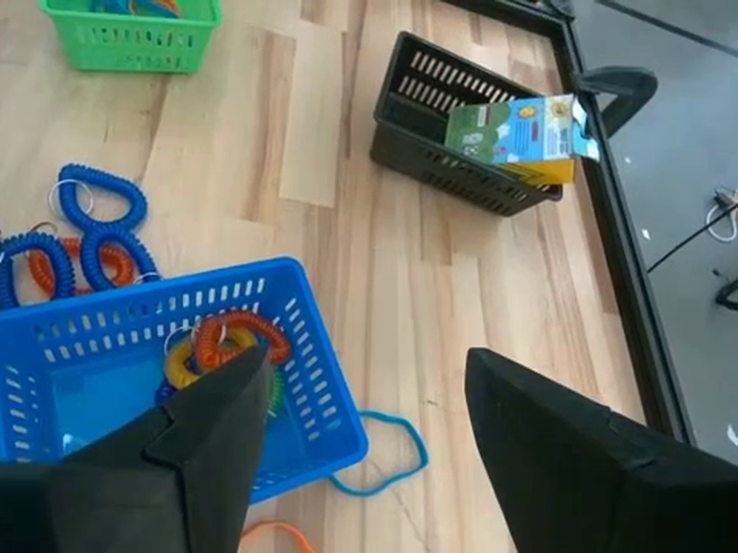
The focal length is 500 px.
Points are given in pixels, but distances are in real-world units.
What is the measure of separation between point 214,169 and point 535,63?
396mm

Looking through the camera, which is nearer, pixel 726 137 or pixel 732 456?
pixel 732 456

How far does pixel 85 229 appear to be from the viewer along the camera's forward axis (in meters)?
0.288

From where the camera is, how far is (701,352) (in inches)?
67.42

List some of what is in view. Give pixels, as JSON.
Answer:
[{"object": "black tray", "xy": [414, 119]}]

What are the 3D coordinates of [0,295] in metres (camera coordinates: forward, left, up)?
(0.254, 0.199, -0.010)

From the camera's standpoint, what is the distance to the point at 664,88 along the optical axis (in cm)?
244.8

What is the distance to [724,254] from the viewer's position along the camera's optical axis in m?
2.010

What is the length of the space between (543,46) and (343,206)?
36.8cm

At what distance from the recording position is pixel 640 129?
221.2cm

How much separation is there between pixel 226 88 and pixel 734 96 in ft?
10.183

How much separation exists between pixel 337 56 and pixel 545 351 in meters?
0.310

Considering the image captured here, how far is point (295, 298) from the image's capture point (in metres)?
0.273

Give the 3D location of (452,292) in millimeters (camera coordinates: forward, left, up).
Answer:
(378, -62, -12)

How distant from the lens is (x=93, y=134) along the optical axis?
0.327m

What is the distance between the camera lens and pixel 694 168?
2.221 m

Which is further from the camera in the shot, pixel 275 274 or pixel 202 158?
pixel 202 158

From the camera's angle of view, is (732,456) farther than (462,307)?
Yes
